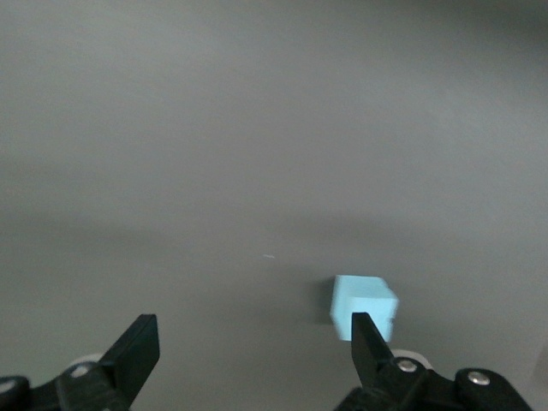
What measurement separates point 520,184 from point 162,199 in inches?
18.42

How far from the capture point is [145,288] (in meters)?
0.447

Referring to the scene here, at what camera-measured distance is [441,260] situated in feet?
1.505

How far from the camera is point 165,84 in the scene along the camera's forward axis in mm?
384

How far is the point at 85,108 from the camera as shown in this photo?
386mm

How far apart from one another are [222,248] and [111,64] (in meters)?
0.254

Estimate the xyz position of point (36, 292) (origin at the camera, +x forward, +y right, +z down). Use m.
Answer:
(0.441, -0.322, 0.112)

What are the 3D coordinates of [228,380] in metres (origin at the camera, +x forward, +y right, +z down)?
(0.491, -0.072, 0.255)

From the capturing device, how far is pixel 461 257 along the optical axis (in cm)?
45.9

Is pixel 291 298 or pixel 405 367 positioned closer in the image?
pixel 405 367

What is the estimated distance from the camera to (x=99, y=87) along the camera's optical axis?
0.381 m

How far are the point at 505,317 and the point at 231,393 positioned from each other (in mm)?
424

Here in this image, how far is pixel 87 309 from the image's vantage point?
17.73 inches

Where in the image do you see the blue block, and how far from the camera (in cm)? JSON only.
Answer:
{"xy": [364, 306], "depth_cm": 39.8}

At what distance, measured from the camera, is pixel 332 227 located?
438 mm

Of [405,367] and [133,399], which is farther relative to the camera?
[133,399]

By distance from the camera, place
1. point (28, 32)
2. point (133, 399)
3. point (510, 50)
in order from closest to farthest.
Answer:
point (133, 399) < point (28, 32) < point (510, 50)

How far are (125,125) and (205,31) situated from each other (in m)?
0.143
